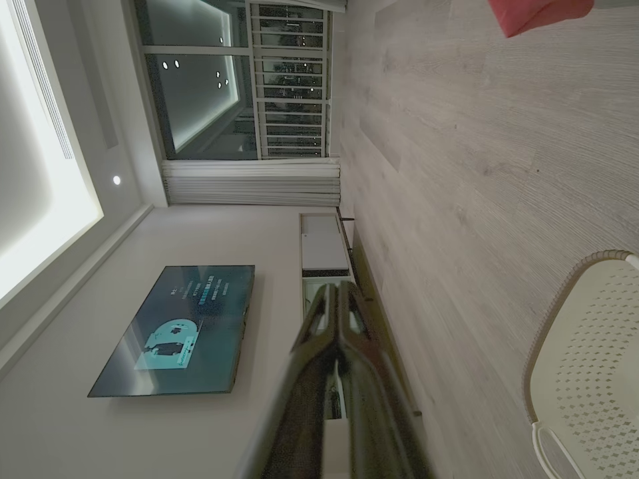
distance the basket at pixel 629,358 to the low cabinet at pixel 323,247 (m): 2.0
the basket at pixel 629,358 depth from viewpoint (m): 0.4
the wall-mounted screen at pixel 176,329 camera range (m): 2.2
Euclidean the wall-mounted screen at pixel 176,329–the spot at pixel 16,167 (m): 2.1
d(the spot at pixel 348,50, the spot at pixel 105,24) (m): 2.6
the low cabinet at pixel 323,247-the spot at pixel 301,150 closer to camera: low cabinet at pixel 323,247
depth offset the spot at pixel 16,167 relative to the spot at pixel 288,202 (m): -1.3
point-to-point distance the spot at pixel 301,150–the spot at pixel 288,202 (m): 0.8
